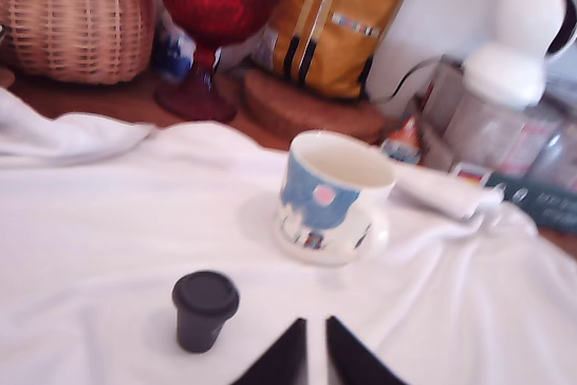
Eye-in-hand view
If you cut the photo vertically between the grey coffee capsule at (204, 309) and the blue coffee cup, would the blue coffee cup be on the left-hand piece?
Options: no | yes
no
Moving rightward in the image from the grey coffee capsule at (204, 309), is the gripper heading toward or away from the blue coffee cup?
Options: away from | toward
toward
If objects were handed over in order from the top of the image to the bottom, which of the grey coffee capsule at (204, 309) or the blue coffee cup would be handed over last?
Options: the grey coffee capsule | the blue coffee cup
the grey coffee capsule
